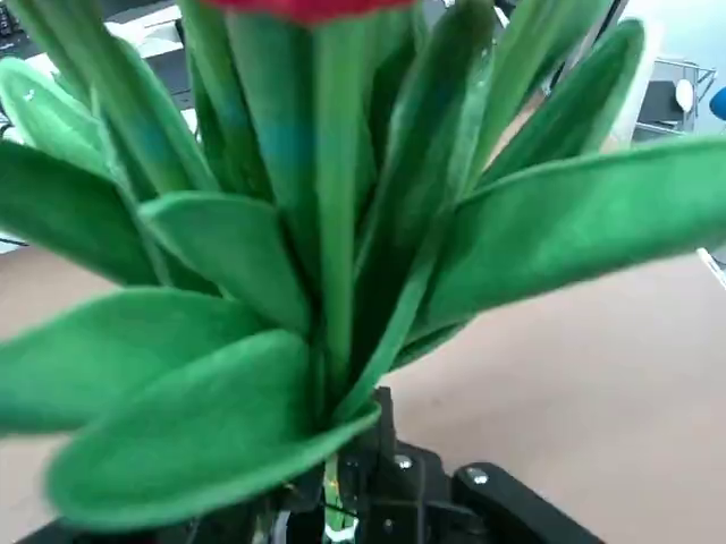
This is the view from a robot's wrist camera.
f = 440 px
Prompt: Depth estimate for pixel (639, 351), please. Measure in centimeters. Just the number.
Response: 46.6

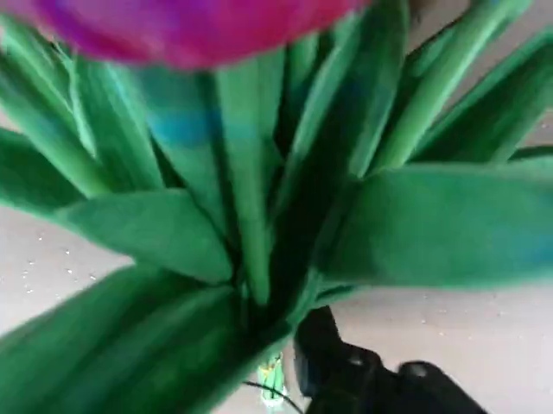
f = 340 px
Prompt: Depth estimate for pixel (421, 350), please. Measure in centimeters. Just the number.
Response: 19.1

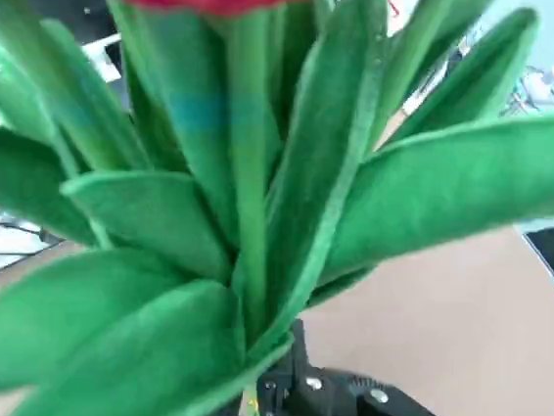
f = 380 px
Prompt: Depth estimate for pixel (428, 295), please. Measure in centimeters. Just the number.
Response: 62.8

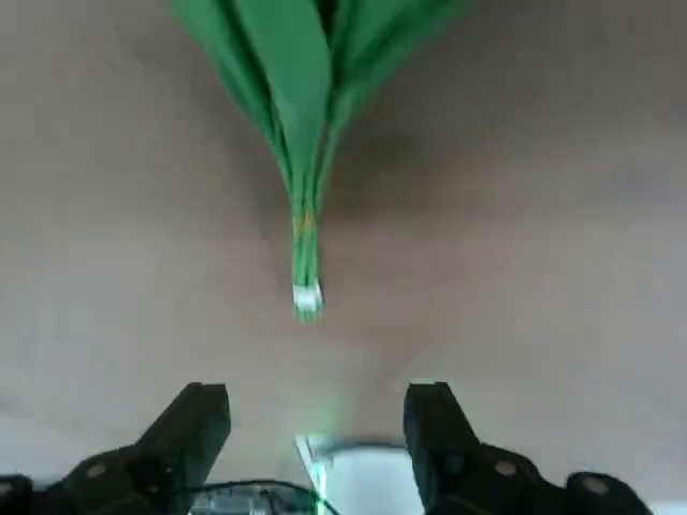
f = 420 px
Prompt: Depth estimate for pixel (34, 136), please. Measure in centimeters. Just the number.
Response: 21.5

